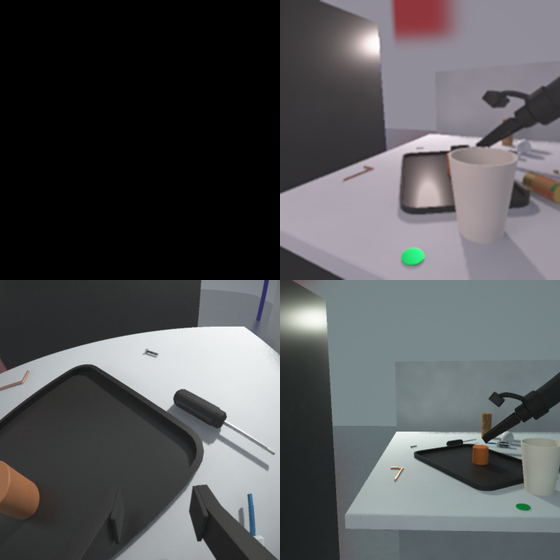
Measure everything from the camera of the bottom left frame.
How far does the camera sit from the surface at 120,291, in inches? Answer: 17.3
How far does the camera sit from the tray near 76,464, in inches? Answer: 6.1
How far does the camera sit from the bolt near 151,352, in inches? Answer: 10.1
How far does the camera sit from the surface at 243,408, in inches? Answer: 7.1
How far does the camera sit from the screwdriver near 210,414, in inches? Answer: 6.3
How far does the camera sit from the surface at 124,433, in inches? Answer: 6.8
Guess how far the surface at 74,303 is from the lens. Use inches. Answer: 17.2
